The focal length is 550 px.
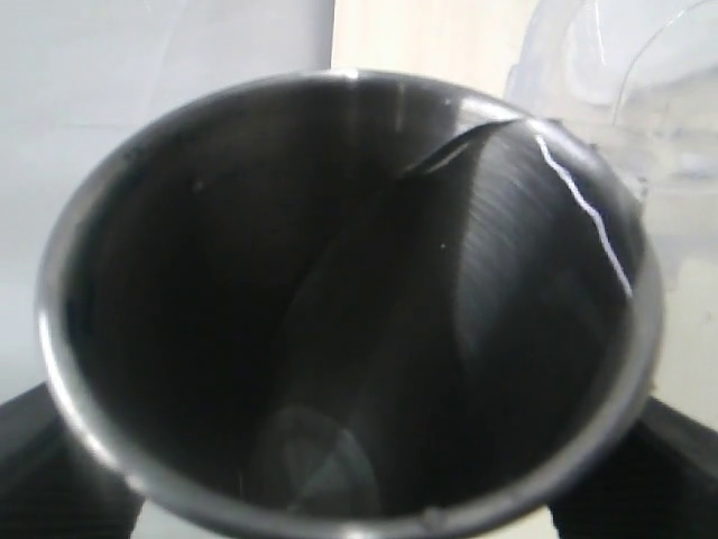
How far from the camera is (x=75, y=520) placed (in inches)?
3.17

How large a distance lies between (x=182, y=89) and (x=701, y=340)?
431mm

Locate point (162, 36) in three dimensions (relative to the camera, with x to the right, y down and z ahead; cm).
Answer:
(-17.1, -18.3, 49.0)

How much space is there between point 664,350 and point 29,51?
473 millimetres

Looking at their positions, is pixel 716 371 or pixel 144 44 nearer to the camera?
pixel 716 371

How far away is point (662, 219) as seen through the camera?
271 millimetres

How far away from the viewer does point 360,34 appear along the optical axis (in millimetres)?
533

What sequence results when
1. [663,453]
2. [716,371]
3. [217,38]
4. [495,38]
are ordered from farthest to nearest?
1. [217,38]
2. [495,38]
3. [716,371]
4. [663,453]

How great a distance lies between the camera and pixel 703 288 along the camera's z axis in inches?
9.91

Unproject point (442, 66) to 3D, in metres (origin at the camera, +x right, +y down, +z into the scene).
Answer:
(0.066, -0.136, 0.426)

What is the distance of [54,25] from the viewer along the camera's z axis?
44.3cm

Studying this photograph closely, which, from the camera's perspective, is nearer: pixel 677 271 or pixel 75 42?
pixel 677 271

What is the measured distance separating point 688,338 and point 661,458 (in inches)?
8.33

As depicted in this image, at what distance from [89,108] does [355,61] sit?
0.784ft

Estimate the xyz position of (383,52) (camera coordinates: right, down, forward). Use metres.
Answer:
(0.023, -0.172, 0.495)

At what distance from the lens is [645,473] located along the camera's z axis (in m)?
0.077

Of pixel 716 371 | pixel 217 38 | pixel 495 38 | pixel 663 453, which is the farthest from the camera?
pixel 217 38

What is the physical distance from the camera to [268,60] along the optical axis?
545 mm

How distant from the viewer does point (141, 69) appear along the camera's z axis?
1.559ft

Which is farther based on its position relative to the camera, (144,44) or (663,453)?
(144,44)

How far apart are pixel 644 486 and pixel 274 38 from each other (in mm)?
545

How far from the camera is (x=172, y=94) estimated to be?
0.485 meters

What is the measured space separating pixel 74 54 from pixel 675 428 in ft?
1.613
